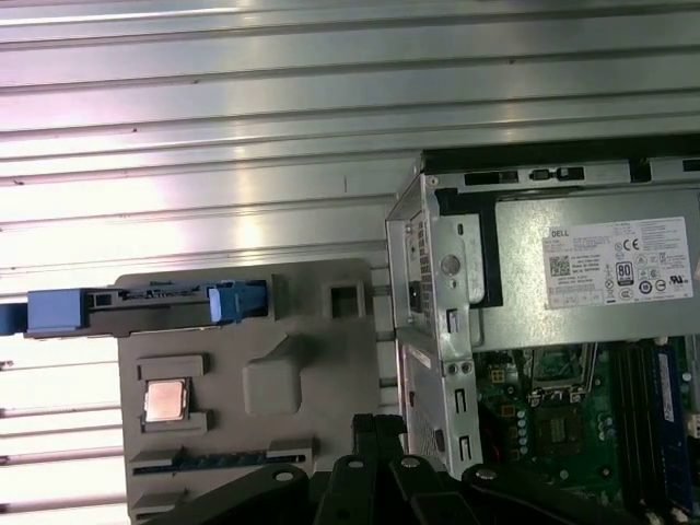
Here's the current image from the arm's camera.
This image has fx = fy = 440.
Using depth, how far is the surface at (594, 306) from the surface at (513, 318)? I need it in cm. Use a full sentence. The vector from the surface at (594, 306) to the surface at (513, 318) has a length of 4.3cm.
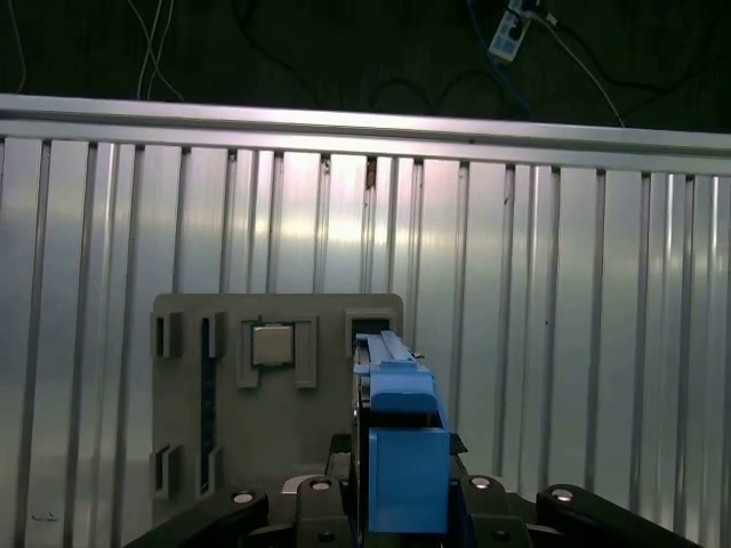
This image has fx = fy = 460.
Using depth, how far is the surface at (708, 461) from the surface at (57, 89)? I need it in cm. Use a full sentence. The vector from the surface at (708, 461) to the surface at (57, 89) has a length of 158.0cm.
